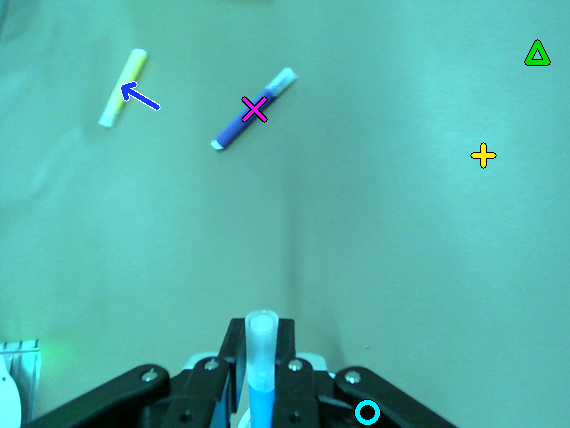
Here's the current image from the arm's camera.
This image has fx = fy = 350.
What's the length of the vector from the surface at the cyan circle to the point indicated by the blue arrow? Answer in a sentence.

It comes to 23.1 inches.

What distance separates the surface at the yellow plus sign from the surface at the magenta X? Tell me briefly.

Looks like 10.1 inches.

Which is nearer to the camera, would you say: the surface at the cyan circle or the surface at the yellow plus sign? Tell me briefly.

Closer: the surface at the cyan circle

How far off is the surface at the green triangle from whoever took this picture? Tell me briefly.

Roughly 12.3 inches.

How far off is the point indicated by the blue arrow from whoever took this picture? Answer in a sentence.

The point indicated by the blue arrow sits about 21.3 inches away.

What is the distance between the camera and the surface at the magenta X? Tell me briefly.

16.6 inches or so.

